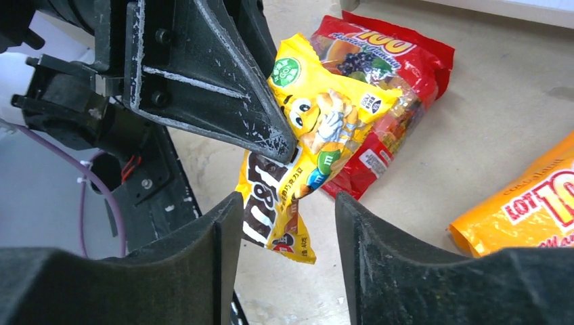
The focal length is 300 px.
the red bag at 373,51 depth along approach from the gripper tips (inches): 6.1
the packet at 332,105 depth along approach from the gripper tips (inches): 0.9
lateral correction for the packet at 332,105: right
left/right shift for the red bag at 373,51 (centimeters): 7.2 to the right
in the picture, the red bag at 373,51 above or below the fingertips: above
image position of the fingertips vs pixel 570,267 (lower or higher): higher
